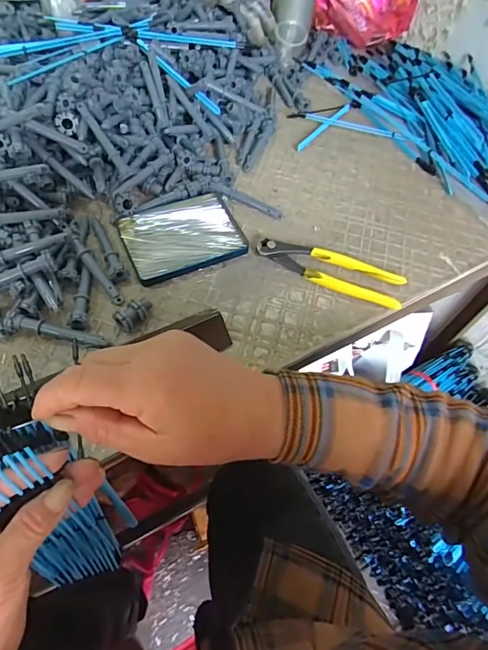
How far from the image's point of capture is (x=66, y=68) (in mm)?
506

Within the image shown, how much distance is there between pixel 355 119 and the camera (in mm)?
645

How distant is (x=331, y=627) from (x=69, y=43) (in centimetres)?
73.8

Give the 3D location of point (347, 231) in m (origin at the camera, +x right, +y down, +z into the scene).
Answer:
(0.125, -0.115, 0.518)

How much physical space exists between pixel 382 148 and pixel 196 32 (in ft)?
1.022

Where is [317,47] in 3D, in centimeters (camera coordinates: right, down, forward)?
(12.2, -46.2, 69.6)

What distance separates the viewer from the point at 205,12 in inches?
23.82

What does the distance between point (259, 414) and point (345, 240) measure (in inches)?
12.83

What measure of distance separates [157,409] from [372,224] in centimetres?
40.6

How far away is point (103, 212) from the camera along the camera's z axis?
50.4 cm

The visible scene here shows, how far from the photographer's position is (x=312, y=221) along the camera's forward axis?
0.523 m

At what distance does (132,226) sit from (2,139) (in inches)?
6.19

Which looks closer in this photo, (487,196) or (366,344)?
(487,196)

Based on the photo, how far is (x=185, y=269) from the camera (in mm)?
465

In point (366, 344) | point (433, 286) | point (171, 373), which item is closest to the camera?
point (171, 373)

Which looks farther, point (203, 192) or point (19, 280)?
point (203, 192)

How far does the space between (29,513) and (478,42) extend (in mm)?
829

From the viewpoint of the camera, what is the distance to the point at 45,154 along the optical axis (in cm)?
47.5

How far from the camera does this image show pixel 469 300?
2.757 ft

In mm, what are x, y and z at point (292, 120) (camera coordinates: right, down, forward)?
(72, -303, 624)

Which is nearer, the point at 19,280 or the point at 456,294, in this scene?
the point at 19,280

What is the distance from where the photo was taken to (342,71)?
69.6 centimetres

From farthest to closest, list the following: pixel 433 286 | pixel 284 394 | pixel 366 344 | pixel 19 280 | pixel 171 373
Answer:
1. pixel 366 344
2. pixel 433 286
3. pixel 19 280
4. pixel 284 394
5. pixel 171 373
